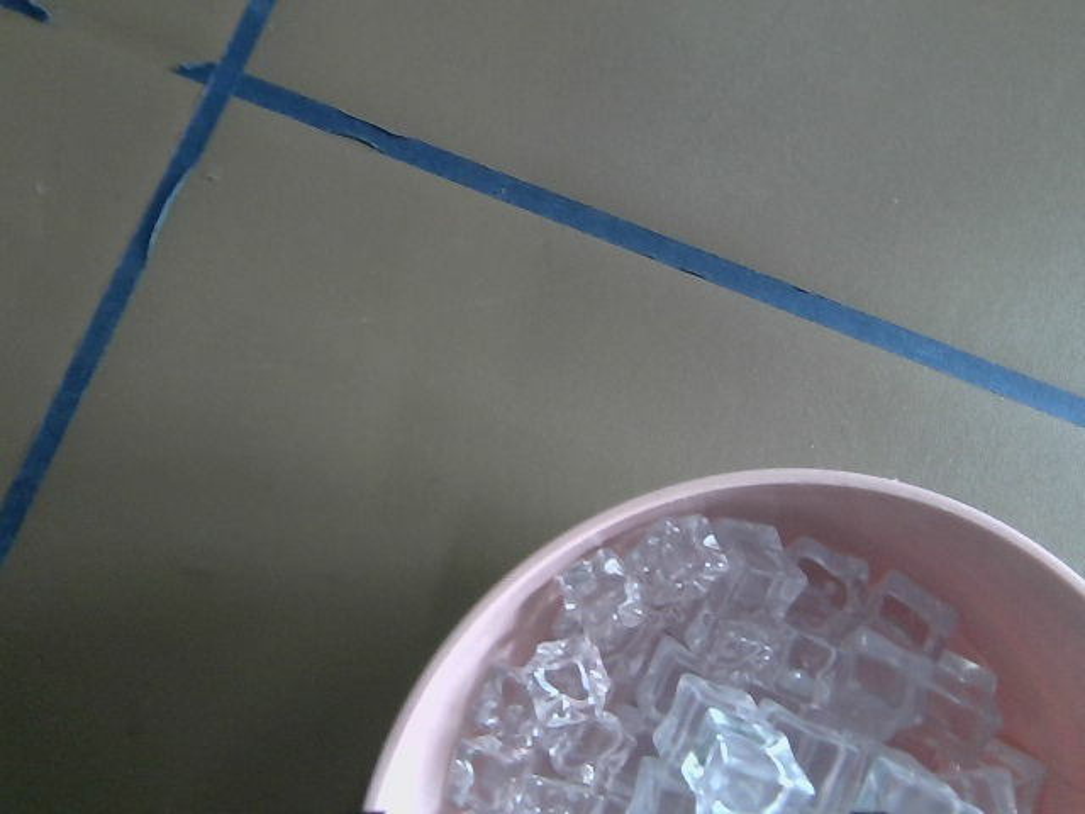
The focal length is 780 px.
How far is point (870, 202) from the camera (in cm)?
29.2
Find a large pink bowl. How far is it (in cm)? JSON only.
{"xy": [1019, 601], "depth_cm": 20.4}
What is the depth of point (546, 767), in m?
0.224
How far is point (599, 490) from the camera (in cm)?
28.2
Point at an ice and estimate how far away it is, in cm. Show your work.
Pixel: (906, 611)
Opposite edges: (872, 591), (947, 638)
Span in the image = √((947 - 872)² + (638 - 591)²) = 89 px
Actual span ≈ 2.5 cm
Distance = focal length · actual span / span in the image = 780 · 2.5 / 89 = 21.9 cm
